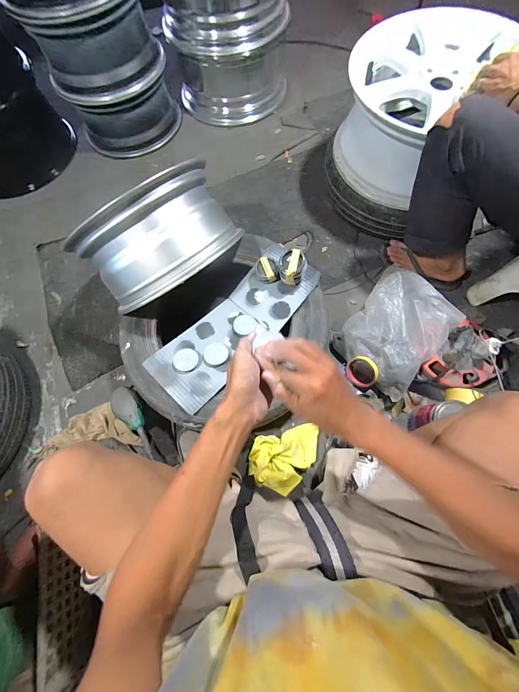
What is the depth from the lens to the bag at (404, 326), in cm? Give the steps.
Opposite edges: (420, 276), (348, 362)
Real span parallel to the image plane ≈ 30.8 cm
Span in the image = sqrt((420 - 348)^2 + (362 - 276)^2) = 112 px
Focal length ≈ 270 px
Distance = focal length * real span / span in the image = 270 * 30.8 / 112 = 74.2 cm
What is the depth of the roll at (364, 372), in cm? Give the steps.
Opposite edges: (362, 356), (362, 389)
Real span parallel to the image plane ≈ 9.4 cm
Span in the image = 389 - 356 = 33 px
Distance = focal length * real span / span in the image = 270 * 9.4 / 33 = 76.9 cm
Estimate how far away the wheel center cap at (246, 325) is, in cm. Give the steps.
Opposite edges: (232, 325), (257, 325)
Real span parallel to the image plane ≈ 6.5 cm
Span in the image = 257 - 232 = 25 px
Distance = focal length * real span / span in the image = 270 * 6.5 / 25 = 70.2 cm
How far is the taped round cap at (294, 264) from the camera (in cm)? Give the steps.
Opposite edges: (293, 248), (293, 286)
Real span parallel to the image plane ≈ 9.3 cm
Span in the image = 286 - 248 = 38 px
Distance = focal length * real span / span in the image = 270 * 9.3 / 38 = 66.1 cm
